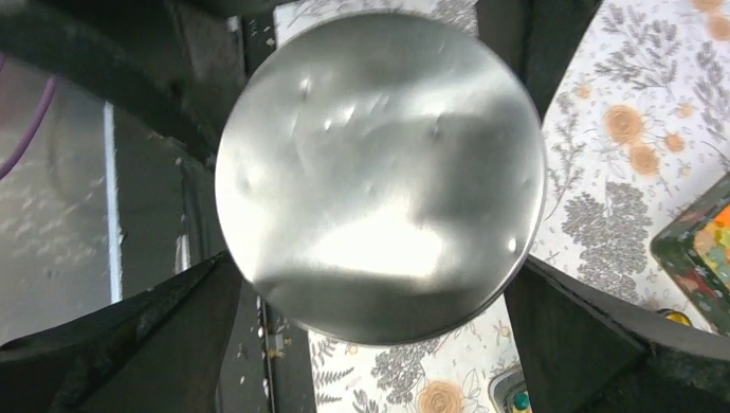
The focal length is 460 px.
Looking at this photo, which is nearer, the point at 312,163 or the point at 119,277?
the point at 312,163

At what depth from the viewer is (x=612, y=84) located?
459 mm

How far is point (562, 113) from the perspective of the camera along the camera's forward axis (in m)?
0.452

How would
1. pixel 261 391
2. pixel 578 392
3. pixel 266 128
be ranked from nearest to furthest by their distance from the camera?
pixel 578 392, pixel 266 128, pixel 261 391

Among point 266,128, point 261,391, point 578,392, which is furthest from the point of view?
point 261,391

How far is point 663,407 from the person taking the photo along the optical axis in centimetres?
6.5

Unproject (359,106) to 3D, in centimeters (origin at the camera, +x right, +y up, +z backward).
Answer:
(-0.1, 2.4, -11.1)

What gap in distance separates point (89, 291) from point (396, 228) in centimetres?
39.4

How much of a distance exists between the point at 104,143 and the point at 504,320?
40.5 cm

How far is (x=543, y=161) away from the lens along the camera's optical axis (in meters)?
0.105

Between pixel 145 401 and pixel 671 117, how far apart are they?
0.527m

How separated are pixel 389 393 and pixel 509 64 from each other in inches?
13.81

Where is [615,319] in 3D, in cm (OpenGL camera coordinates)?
(4.7, -2.1, -8.5)

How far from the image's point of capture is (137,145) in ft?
1.398

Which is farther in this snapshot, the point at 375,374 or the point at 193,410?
the point at 375,374

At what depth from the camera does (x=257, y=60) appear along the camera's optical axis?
45.1cm

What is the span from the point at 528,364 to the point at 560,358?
0.078 feet

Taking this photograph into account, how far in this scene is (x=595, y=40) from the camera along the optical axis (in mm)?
466

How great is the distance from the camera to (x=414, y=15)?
4.36 inches

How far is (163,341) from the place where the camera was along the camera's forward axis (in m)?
0.097

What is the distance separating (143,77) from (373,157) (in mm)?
54

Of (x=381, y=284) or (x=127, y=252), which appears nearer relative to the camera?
(x=381, y=284)

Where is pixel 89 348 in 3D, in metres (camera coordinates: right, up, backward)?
(-0.044, -0.023, -0.073)
